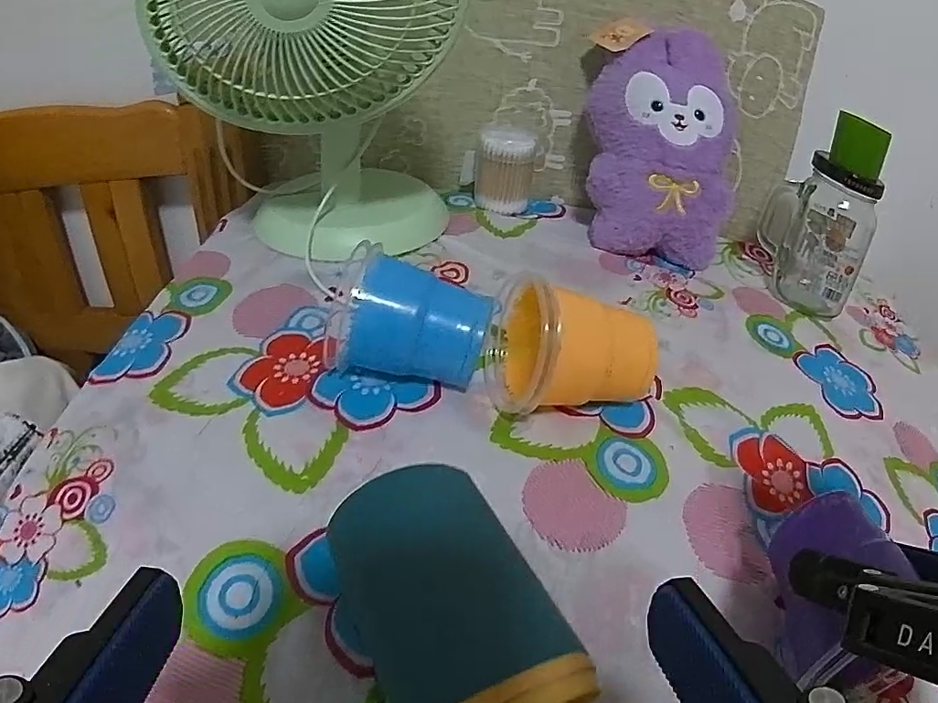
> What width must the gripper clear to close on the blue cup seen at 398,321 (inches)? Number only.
3.2
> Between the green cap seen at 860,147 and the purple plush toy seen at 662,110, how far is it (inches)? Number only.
7.0
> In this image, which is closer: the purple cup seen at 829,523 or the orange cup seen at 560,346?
purple cup
